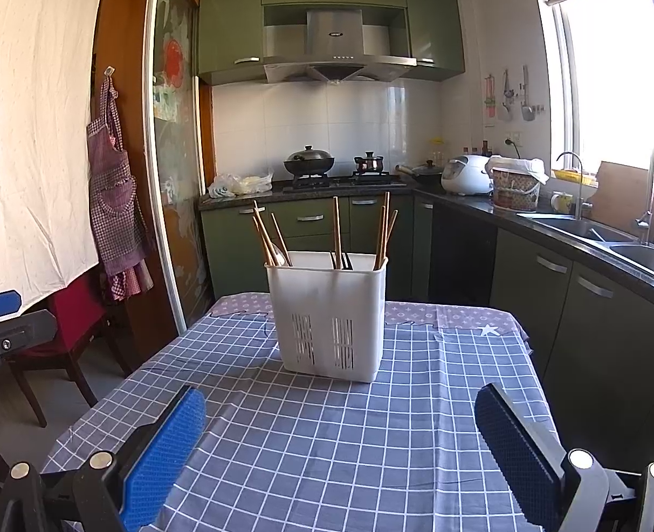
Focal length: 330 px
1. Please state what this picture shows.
The picture shows a kitchen in which a white utensil holder containing chopsticks and other utensils stands on a table covered with a checked cloth, with gripper jaws visible in the foreground.
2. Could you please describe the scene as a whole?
The scene is a kitchen with green cabinets, a dark countertop, a gas stove beneath a range hood, and a sink near a bright window. In the foreground, a table with a blue-grey checked cloth holds a container of utensils, and gripper parts appear at the lower edges. An apron hangs on the left above a red chair.
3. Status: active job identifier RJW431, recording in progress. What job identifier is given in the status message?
The job identifier is RJW431.
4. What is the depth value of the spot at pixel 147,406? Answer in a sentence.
The distance between the lens and the spot at pixel 147,406 is 376 millimeters.
